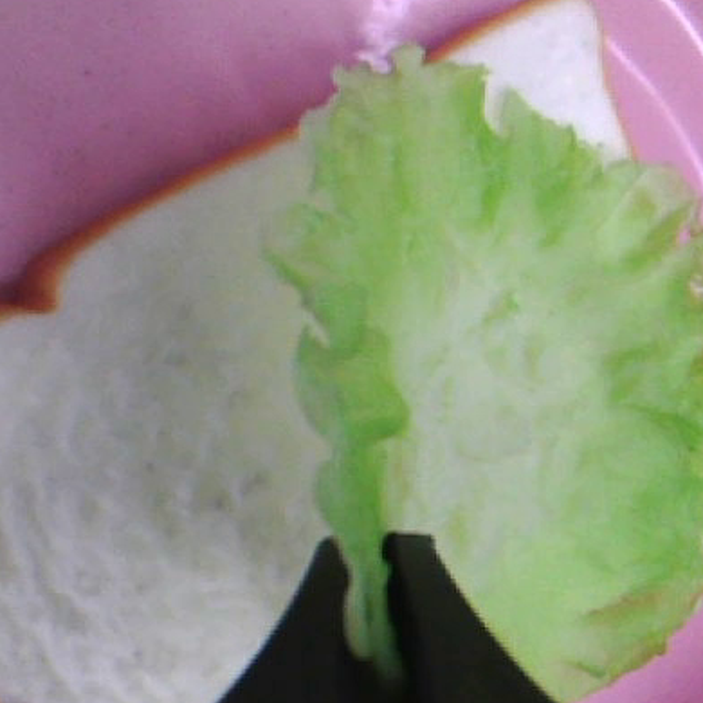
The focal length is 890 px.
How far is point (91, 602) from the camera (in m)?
0.126
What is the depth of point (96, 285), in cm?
12.3
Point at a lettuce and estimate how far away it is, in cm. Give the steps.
Position in the image: (514, 296)
Edges: (459, 66), (582, 692)
Span in the image = sqrt((582 - 459)**2 + (692 - 66)**2) = 638 px
Real span ~ 9.9 cm
Depth = focal length * real span / span in the image = 890 * 9.9 / 638 = 13.8 cm
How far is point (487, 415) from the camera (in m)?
0.133
